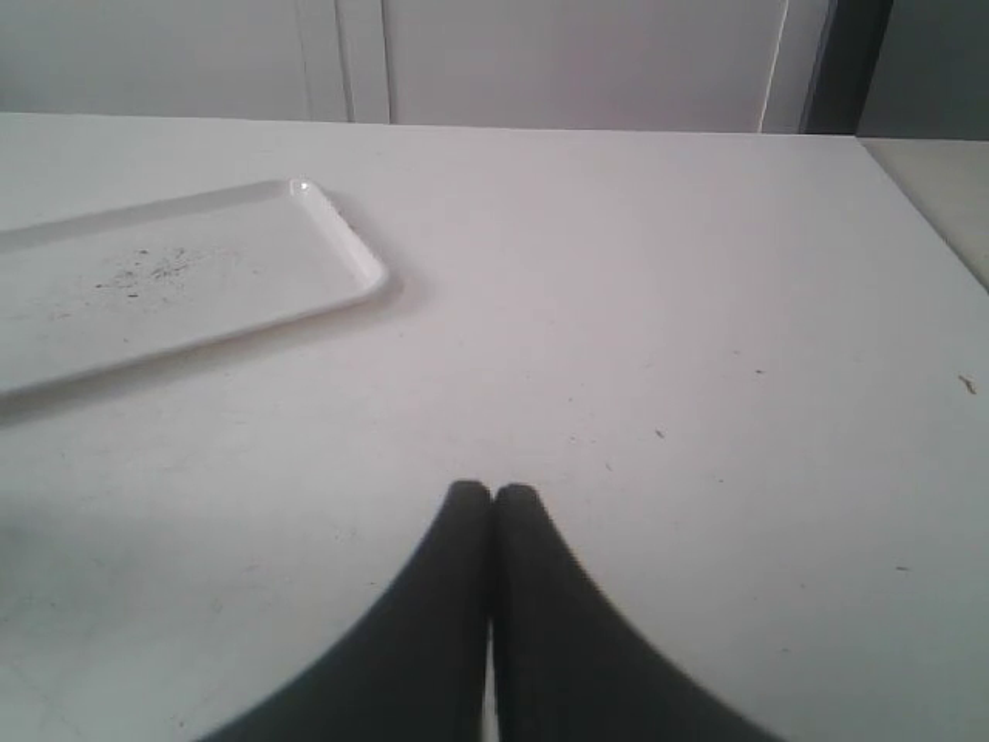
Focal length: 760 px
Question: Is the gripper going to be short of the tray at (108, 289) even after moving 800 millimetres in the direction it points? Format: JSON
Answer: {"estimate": false}

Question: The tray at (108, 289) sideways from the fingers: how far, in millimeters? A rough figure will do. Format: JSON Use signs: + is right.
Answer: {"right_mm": -234}

